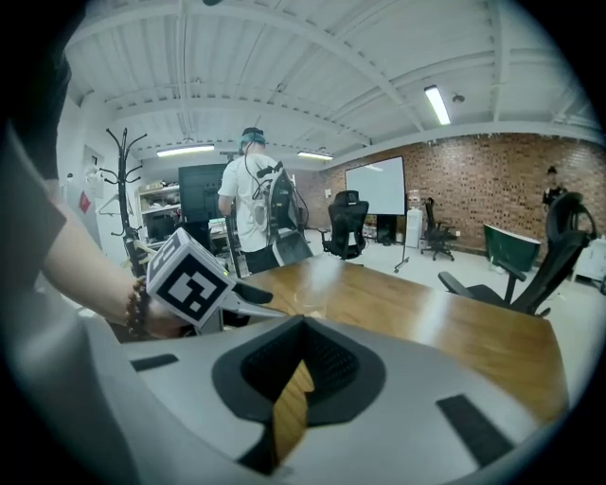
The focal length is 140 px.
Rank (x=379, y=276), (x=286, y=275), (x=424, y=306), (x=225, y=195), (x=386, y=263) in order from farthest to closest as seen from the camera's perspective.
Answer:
(x=386, y=263) > (x=225, y=195) > (x=286, y=275) > (x=379, y=276) > (x=424, y=306)

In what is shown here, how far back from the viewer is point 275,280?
568 mm

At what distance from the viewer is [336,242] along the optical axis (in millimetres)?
1750

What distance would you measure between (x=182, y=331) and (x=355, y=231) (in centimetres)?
178.7

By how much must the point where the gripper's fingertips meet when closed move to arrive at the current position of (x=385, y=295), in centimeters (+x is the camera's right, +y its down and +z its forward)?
(27.3, 12.2, 29.3)

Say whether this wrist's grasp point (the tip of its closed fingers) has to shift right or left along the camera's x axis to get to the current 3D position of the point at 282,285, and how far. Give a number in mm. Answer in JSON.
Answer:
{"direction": "left", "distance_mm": 68}

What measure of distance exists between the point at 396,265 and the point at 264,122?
146.89 inches

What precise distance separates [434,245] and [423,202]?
3.788ft

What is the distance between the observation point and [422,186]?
2.67 m

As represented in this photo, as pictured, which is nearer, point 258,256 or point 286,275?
point 286,275

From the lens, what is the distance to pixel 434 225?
82.67 inches

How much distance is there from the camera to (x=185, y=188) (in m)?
1.36

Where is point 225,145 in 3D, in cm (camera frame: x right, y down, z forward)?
(-187.6, -232.9, 288.6)

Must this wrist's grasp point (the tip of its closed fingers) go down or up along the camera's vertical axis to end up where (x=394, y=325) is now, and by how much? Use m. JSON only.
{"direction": "down", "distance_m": 0.155}

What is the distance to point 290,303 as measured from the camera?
41.6 centimetres

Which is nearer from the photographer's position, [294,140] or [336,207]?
[336,207]

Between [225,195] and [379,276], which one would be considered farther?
[225,195]

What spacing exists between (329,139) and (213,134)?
2967 millimetres

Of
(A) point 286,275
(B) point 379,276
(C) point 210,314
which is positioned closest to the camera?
(C) point 210,314

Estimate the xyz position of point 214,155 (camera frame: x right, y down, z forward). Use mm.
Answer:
(-2161, -2077, 2893)

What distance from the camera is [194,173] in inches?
54.14

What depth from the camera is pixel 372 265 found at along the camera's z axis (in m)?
2.26

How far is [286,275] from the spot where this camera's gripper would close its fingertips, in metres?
0.52

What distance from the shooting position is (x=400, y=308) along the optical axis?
33.1 cm

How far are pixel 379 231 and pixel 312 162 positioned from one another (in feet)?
10.49

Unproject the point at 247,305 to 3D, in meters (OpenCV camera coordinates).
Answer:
(-0.072, 0.086, 0.171)

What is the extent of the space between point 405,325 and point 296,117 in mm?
3199
